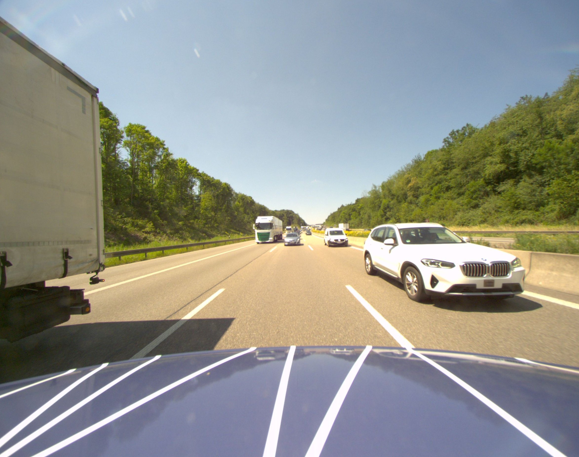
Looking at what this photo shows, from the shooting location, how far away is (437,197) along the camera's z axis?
60626 mm

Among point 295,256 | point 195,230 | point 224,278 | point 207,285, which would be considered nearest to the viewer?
point 207,285

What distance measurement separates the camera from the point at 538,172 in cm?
3923

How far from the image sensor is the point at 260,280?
780 centimetres

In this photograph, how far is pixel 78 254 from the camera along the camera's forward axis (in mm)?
3320

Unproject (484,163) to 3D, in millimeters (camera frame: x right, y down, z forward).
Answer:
(40731, -13437, 46575)

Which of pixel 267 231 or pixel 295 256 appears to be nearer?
pixel 295 256

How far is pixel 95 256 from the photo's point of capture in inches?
142

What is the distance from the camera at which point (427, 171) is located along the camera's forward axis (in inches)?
2794

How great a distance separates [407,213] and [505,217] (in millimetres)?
33712

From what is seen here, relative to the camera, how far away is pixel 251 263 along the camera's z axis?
12111 mm

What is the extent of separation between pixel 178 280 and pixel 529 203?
46623mm

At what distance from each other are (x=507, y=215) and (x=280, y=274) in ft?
149

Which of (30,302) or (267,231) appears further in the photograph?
(267,231)

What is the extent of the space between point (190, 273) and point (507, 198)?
4802 cm

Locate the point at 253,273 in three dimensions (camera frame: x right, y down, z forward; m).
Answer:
(-1.50, 1.86, 9.25)

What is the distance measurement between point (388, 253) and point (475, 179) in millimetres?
62495

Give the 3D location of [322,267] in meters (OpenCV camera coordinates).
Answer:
(1.51, 1.78, 10.04)

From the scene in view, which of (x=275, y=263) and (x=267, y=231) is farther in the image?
(x=267, y=231)

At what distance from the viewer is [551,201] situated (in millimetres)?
31367

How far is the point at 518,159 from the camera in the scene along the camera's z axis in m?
38.6

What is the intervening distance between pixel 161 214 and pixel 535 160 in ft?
226

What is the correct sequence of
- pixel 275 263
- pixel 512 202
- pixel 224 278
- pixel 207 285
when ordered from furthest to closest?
1. pixel 512 202
2. pixel 275 263
3. pixel 224 278
4. pixel 207 285
